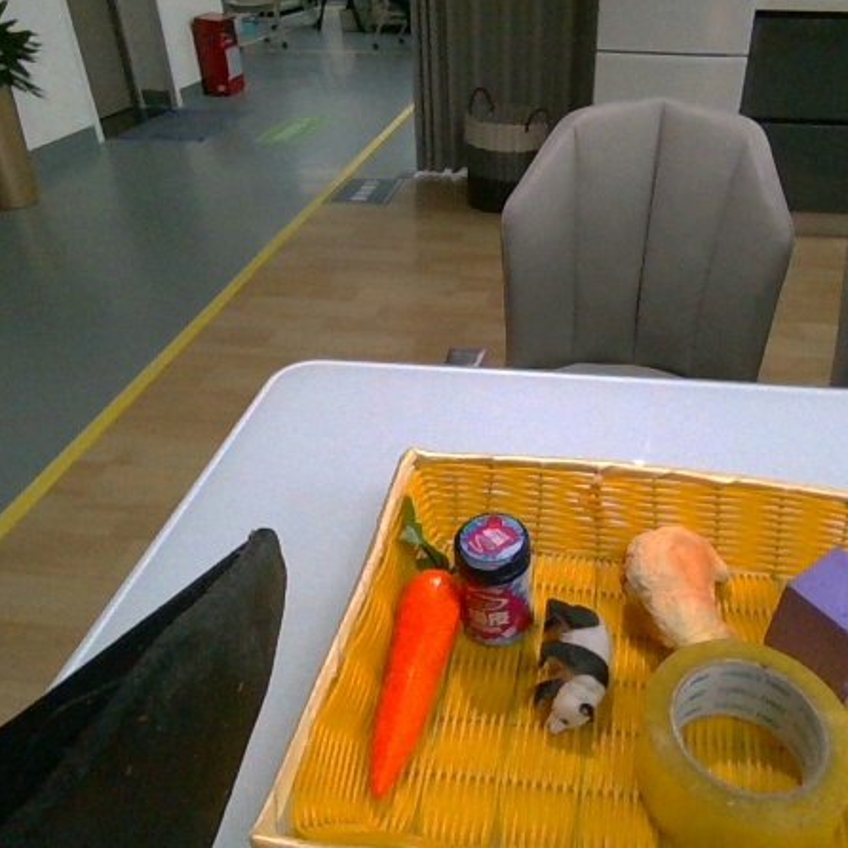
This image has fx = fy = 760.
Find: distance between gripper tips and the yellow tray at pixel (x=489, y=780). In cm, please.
36.1 cm in a straight line.

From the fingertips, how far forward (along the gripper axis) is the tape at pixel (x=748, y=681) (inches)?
8.3 in along the approach axis.

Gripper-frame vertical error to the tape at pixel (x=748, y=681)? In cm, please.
Move 27.8 cm down.

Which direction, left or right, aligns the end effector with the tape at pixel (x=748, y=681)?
Right, I think.

